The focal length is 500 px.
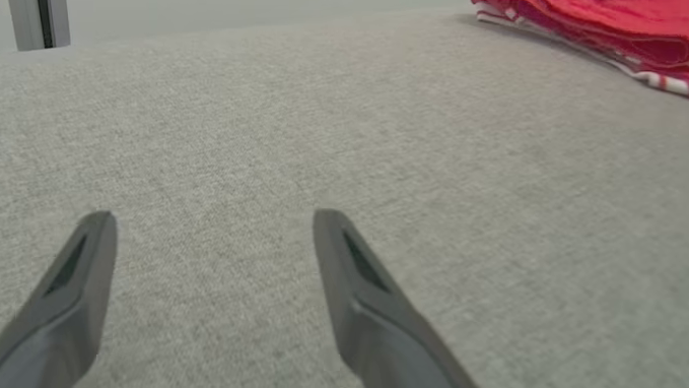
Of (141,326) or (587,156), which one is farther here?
(587,156)

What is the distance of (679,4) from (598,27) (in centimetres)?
4.3

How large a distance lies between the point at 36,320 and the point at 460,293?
11.0 cm

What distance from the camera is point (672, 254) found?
181 millimetres

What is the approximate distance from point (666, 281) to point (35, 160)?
20.3 cm

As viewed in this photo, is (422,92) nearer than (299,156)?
No

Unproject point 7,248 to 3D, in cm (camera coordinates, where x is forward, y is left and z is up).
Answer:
(11.9, 9.1, -1.5)

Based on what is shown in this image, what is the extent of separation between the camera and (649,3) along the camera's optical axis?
1.095 ft

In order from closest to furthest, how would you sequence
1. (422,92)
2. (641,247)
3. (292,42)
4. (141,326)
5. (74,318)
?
(74,318) → (141,326) → (641,247) → (422,92) → (292,42)

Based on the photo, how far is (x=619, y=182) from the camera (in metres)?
0.213

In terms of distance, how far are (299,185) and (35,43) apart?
53.8 centimetres

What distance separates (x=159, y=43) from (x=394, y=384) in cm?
25.0

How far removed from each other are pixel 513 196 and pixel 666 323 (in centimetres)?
5.6

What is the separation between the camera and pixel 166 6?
1.988ft

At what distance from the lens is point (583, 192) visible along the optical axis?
0.202 meters

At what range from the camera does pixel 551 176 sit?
20.5cm

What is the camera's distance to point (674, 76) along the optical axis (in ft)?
1.067

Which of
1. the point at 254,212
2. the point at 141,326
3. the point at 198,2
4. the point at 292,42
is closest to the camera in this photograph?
the point at 141,326

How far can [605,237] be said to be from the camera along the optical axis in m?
0.181

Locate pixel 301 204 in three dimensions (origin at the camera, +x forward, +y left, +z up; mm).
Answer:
(161, 14, -3)

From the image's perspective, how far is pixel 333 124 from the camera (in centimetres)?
20.9

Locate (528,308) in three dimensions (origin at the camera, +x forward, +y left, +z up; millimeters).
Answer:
(147, -48, -31)

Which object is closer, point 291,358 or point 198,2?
point 291,358
